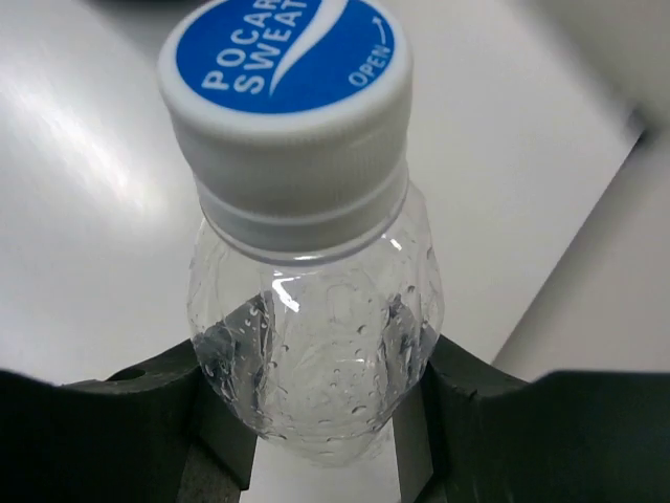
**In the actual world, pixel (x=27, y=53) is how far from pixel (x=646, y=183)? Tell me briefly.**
roughly 619 mm

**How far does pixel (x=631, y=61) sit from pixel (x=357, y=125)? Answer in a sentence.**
They're about 577 mm apart.

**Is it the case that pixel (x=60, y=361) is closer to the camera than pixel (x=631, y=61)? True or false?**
True.

